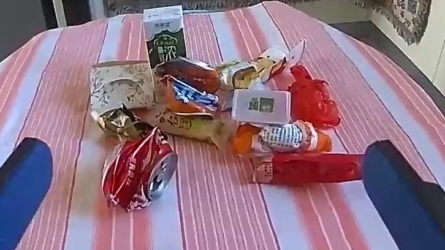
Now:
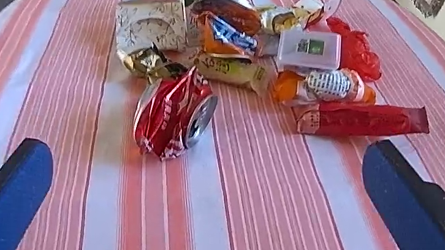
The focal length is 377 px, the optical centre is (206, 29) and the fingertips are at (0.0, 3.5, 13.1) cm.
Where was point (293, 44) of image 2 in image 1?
[245, 103]
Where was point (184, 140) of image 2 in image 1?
[146, 193]
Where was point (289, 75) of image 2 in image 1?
[247, 128]
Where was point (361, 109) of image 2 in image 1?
[312, 159]
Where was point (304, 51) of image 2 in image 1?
[255, 109]
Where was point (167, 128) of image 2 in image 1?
[131, 184]
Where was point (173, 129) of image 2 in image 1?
[137, 184]
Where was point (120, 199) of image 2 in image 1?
[93, 247]
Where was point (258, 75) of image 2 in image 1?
[218, 130]
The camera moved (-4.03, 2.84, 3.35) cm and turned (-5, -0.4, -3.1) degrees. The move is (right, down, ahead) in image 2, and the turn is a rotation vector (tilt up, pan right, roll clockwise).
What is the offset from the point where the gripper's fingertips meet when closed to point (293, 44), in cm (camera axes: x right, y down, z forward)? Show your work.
Match in image 1: (245, 103)
Lens distortion: small
Corrected for the turn = (245, 103) rotated by (5, 0.4, 3.1) degrees = (244, 71)
Disparity in x = 244 − 293 = -49 px
Pixels from centre = 244 − 206 = 38 px
Depth = (focal length × move right − pixels from centre × move ahead) / disparity = (377 × (-4.03) − 38 × 3.35) / (-49) = (-1519.31 − 127.3) / (-49) = -1646.61 / (-49) = 33.6 cm
Right of the camera = (x − centre x) × depth / focal length = (293 − 206) × 33.6 / 377 = 7.8 cm
Down from the camera = (y − centre y) × depth / focal length = (44 − 29) × 33.6 / 377 = 1.3 cm
From the fingertips = (right, down, depth) − fingertips = (7.8, 1.3, 33.6) − (0.0, 3.5, 13.1) = (7.8, -2.2, 20.5) cm
Would closing now pinch that exact spot? no
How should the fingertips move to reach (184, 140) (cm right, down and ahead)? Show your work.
Match in image 1: (146, 193)
Lens distortion: too large to triangulate
Estimated depth ≈ 28.7 cm
Right of the camera ≈ -1.7 cm
Down from the camera ≈ 8.7 cm
From the fingertips = (right, down, depth) − fingertips = (-1.7, 8.7, 28.7) − (0.0, 3.5, 13.1) = (-1.7, 5.2, 15.6) cm
Would closing now pinch that exact spot? no
